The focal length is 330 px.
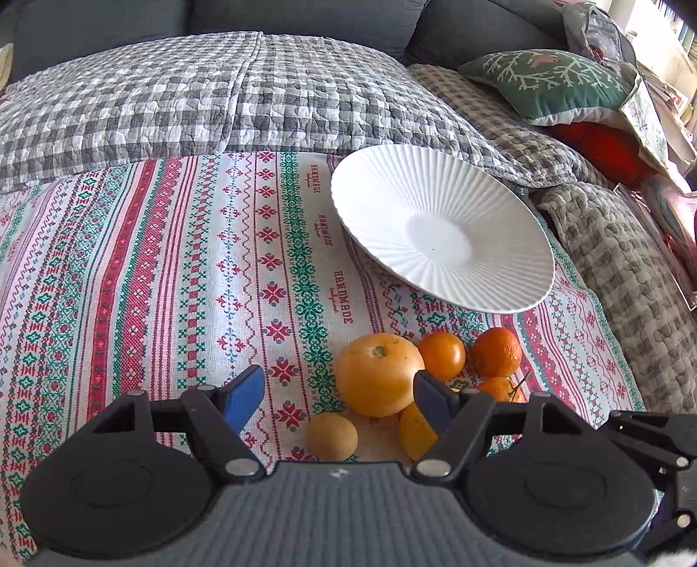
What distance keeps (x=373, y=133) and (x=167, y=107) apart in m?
0.232

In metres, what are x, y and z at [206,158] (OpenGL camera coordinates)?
(-0.137, 0.145, -0.294)

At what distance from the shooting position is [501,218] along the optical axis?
0.976 ft

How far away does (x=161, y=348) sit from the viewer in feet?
0.590

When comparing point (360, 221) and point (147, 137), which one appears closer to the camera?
point (360, 221)

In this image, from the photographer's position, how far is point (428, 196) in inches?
12.21

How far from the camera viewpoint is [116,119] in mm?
249

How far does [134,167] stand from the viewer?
0.272 metres

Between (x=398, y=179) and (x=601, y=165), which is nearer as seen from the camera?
(x=398, y=179)

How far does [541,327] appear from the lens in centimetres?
25.4

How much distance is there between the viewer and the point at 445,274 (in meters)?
0.250

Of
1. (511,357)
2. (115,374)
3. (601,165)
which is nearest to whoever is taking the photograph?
(115,374)

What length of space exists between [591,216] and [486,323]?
0.262m

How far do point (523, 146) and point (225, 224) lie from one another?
0.438 metres

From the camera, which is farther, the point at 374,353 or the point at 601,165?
the point at 601,165

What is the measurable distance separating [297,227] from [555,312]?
0.828 feet

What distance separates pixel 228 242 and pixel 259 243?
0.98 inches

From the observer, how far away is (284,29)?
1.816 ft

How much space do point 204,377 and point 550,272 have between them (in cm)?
27.9

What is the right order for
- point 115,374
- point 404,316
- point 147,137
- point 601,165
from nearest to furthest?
point 115,374
point 404,316
point 147,137
point 601,165

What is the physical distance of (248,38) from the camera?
502 millimetres

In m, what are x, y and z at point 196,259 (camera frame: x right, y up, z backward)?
(-0.105, 0.029, -0.223)

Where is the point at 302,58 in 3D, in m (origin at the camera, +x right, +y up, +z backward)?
(-0.065, 0.430, -0.463)
